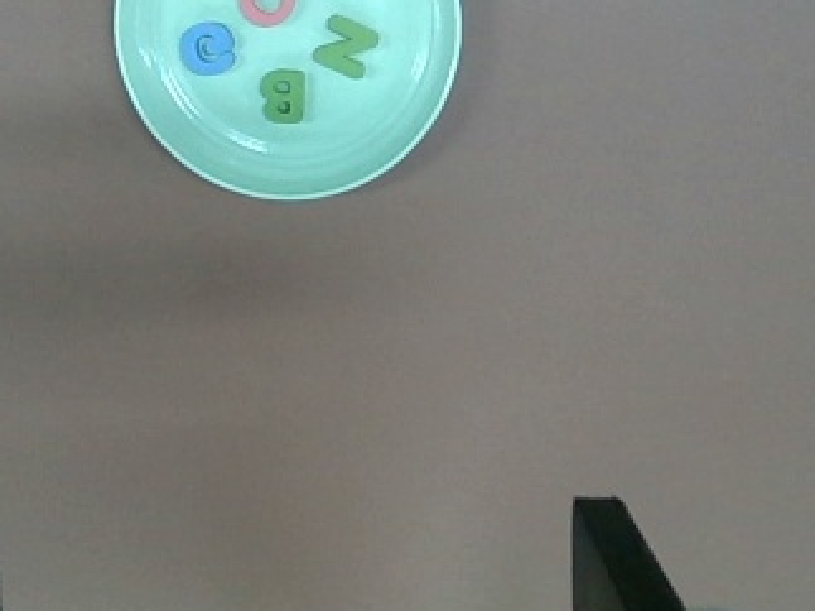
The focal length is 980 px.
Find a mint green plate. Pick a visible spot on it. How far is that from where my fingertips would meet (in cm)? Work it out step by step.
Where the fingertips would meet: at (284, 518), depth: about 16.4 cm
Mint green plate: at (288, 6), depth: about 57.5 cm
Ahead = object depth - fingertip depth = 57.5 - 16.4 = 41.1 cm
Right of the fingertips: about -2.4 cm
Down from the fingertips: about -15.2 cm
Straight-line distance = sqrt(ahead^2 + right^2 + down^2) = sqrt(41.1^2 + (-2.4)^2 + (-15.2)^2) = 43.9 cm
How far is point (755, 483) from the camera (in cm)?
63.0
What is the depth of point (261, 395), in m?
0.629
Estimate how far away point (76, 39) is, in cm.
58.7
